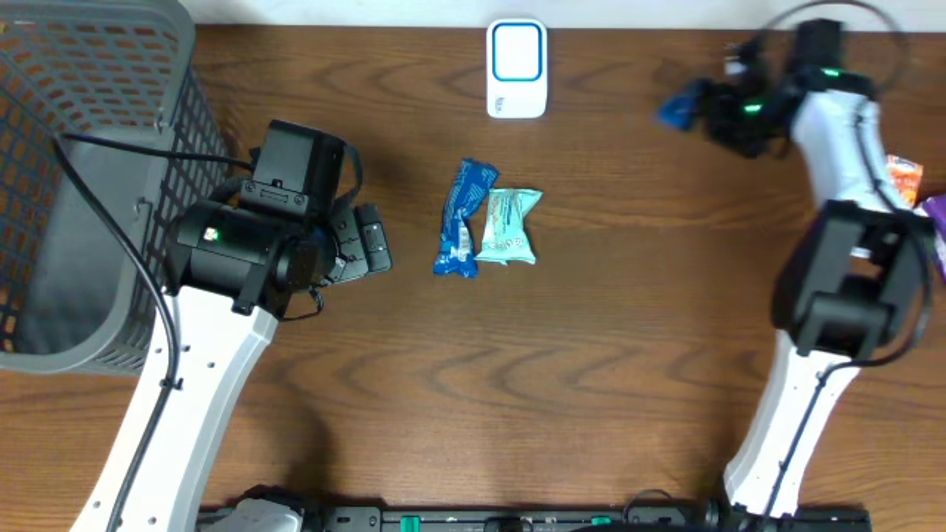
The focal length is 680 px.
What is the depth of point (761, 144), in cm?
88.6
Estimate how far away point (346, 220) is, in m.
0.611
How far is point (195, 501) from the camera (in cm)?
42.5
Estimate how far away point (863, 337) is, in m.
0.582
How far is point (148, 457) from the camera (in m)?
0.394
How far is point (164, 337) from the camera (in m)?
0.416
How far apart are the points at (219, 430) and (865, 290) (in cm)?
52.5
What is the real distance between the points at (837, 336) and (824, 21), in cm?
37.9
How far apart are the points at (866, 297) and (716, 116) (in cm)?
34.7
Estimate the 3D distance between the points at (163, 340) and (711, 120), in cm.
69.1
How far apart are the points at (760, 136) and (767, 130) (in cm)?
1.8
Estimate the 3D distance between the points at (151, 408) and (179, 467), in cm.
3.9
